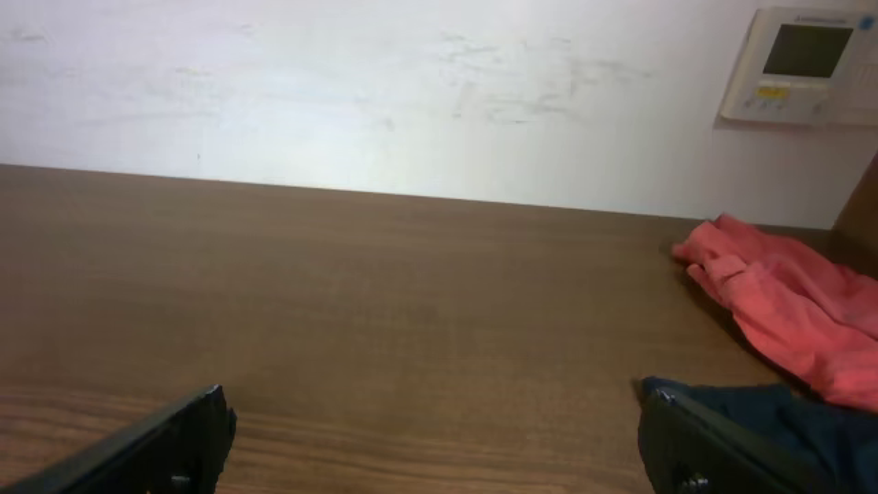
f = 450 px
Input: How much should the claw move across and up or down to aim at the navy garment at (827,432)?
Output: Right 25.4 cm, then down 15.8 cm
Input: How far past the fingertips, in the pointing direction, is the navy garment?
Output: 14.1 cm
